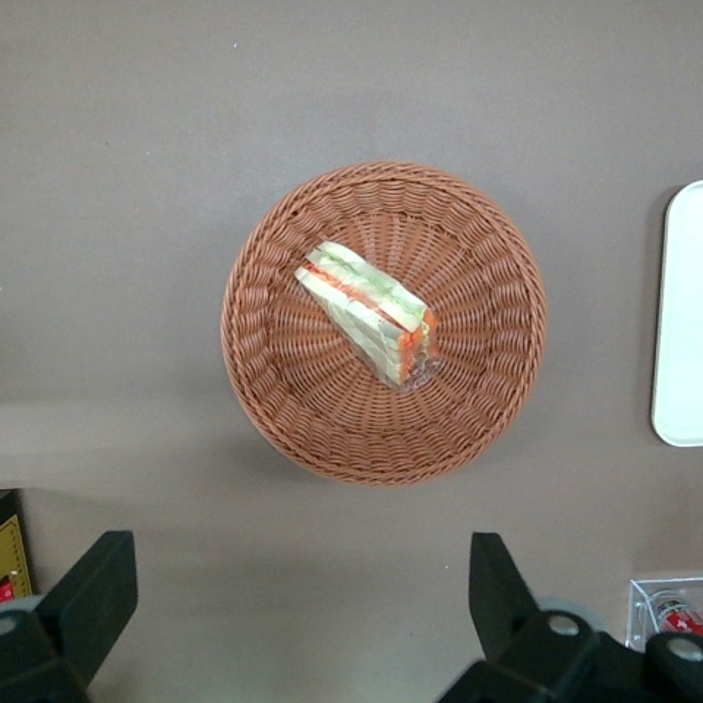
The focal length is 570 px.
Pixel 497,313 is 0.021 m above the table.
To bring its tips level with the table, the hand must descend 0.411 m.
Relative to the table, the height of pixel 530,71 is 0.000 m.
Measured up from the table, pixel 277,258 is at 0.026 m.
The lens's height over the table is 0.563 m.
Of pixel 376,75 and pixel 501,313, pixel 376,75 is lower.
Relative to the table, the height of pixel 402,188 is 0.040 m.
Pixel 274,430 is 0.055 m above the table.
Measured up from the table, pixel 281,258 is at 0.023 m.
